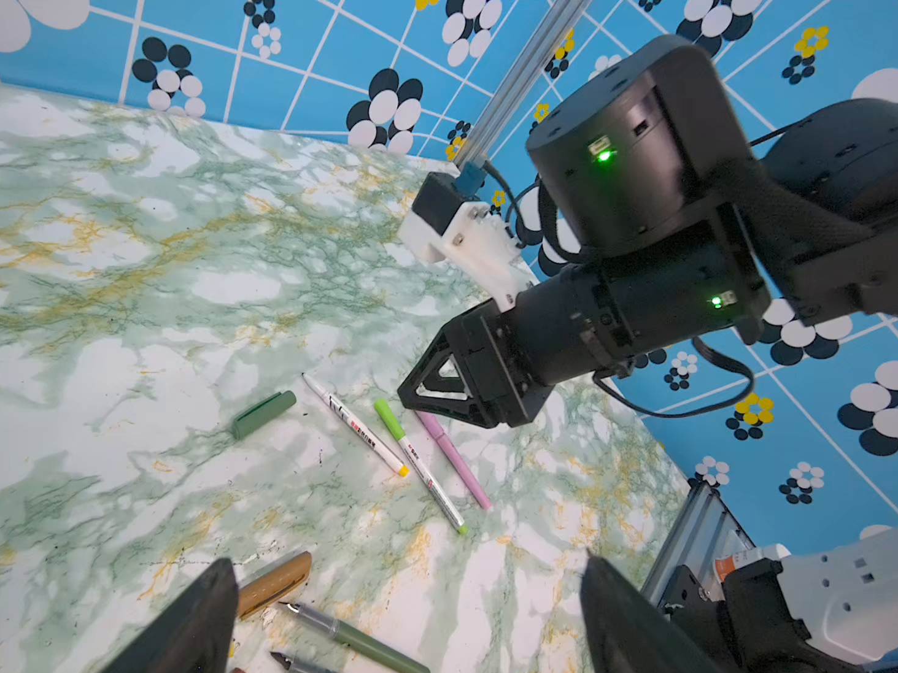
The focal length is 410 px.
(1) Please state whether the pink pen seen at (486,504) is down or up from the white pen seen at (322,392) in the image frame.
Solution: down
(2) Which side of the image would the white pen seen at (322,392) move toward on its way to the pink pen seen at (486,504), the left or the right?
Solution: right
